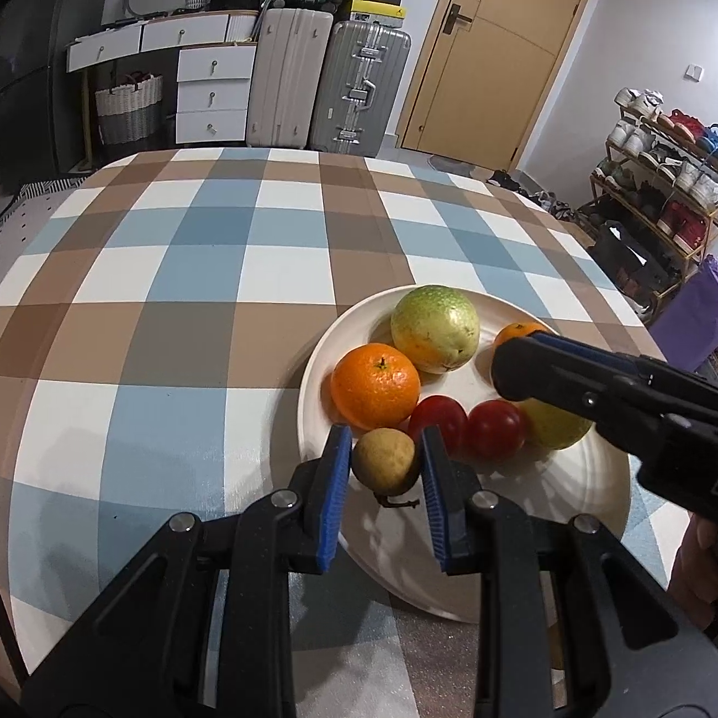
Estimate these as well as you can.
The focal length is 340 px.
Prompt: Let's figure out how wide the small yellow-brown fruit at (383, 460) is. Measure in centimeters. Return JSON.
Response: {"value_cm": 2.5}

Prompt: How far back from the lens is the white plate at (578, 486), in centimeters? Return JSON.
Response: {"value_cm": 17.2}

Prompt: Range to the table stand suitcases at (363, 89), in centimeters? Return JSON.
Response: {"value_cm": 119.1}

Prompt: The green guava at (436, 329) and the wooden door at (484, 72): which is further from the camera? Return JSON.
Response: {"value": "wooden door"}

